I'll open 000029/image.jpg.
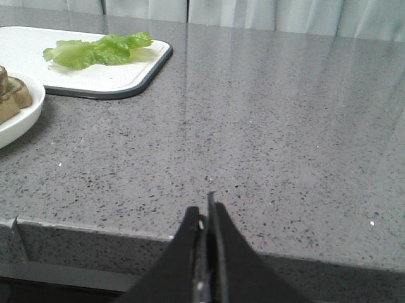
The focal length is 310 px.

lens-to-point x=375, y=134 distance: 31.4 cm.
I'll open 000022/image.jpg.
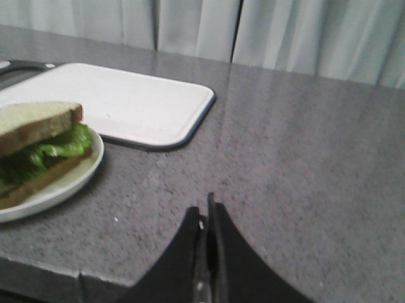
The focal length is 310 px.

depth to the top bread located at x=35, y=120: 28.2 cm.
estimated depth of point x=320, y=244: 28.2 cm.
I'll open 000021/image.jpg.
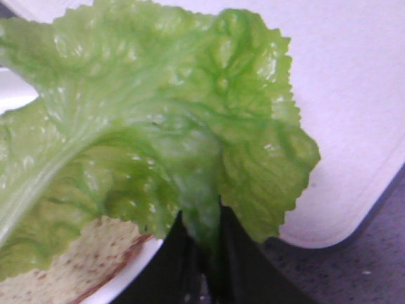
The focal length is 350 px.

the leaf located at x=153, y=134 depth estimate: 11.1 cm.
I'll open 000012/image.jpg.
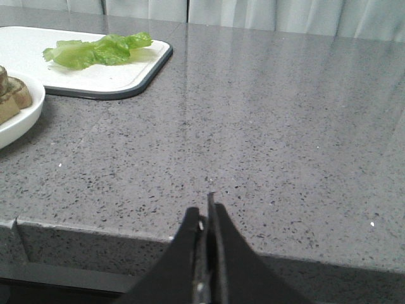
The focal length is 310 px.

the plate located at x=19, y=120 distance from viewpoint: 25.1 cm.
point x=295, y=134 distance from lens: 30.3 cm.
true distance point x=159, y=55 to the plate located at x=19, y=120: 26.6 cm.
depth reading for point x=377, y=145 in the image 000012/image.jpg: 29.6 cm.
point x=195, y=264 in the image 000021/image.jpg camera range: 8.5 cm.
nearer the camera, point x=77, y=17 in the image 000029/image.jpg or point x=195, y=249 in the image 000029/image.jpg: Point x=195, y=249 in the image 000029/image.jpg.
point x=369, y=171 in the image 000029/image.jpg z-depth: 25.8 cm.
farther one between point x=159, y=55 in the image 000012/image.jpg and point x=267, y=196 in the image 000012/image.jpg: Point x=159, y=55 in the image 000012/image.jpg.
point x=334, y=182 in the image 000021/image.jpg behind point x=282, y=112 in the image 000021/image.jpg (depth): 9.0 cm.
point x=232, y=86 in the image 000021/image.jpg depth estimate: 13.1 cm.
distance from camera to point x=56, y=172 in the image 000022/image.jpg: 31.3 cm.
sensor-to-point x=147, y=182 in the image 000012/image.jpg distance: 22.8 cm.
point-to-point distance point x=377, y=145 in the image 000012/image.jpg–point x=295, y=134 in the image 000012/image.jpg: 7.7 cm.
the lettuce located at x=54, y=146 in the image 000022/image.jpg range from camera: 28.8 cm.
